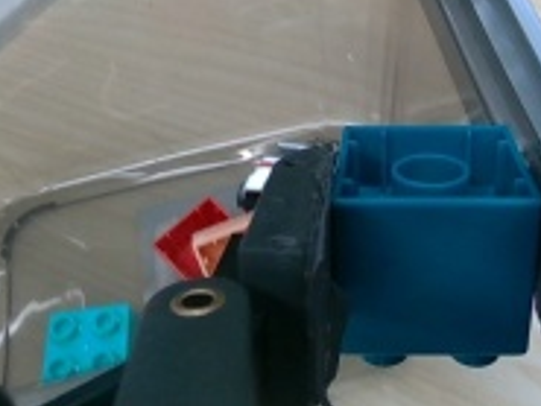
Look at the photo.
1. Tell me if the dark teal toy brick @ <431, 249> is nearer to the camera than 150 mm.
yes
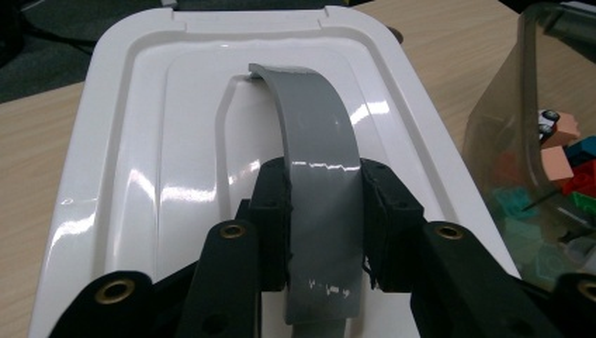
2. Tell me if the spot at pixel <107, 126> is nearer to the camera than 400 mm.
yes
